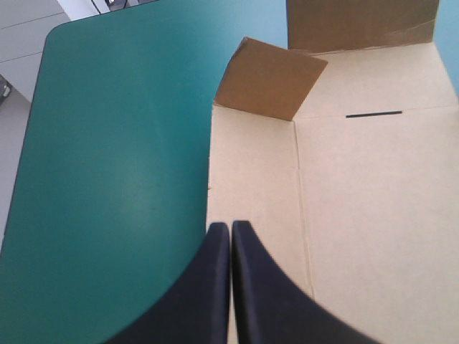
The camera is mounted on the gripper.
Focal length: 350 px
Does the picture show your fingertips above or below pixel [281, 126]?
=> below
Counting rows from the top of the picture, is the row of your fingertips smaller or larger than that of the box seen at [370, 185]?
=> larger
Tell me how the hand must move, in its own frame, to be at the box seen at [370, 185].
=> 14.4 cm to the right; 8.4 cm down; 22.1 cm forward
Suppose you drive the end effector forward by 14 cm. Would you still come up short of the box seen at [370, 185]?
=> yes
